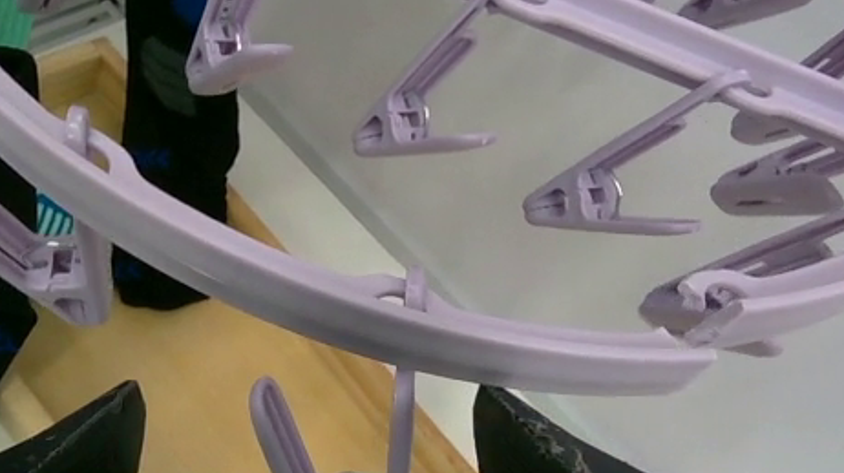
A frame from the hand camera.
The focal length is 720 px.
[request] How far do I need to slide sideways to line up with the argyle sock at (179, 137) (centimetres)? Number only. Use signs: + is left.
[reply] +9.1
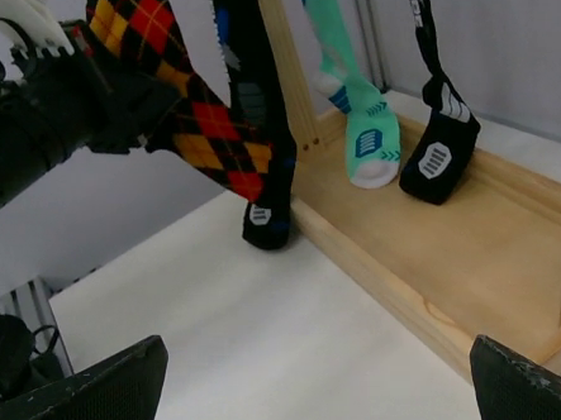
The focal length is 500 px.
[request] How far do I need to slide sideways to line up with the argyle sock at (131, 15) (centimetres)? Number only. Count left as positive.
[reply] +16.3
